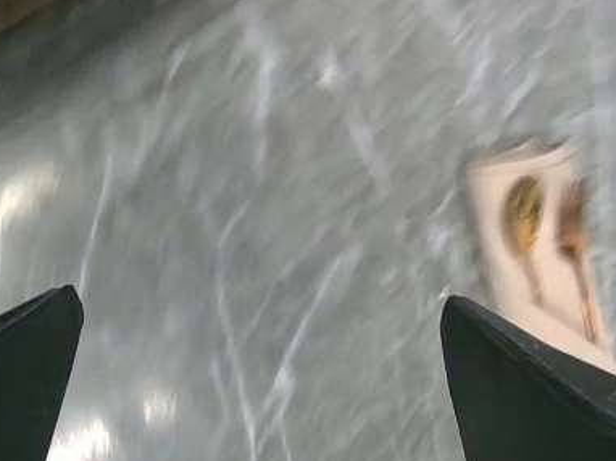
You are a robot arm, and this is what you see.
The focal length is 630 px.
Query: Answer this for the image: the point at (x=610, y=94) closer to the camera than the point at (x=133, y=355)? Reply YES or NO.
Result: NO.
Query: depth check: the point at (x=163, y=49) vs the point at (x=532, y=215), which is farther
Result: point at (x=532, y=215)
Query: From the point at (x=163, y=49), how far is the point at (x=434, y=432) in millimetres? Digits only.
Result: 300
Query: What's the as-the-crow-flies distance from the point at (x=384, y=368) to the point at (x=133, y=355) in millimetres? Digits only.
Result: 160
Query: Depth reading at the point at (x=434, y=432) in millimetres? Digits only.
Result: 427
